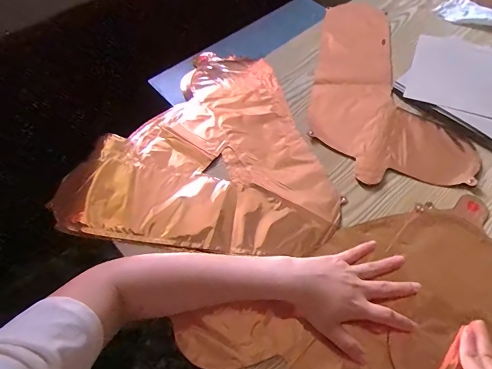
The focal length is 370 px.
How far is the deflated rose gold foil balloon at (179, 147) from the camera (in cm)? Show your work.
Edge pixels: (48, 203), (342, 203)
Actual span ≈ 46.7 cm
Span in the image = 342 − 48 = 294 px
Distance from the camera = focal length × actual span / span in the image = 370 × 46.7 / 294 = 58.8 cm
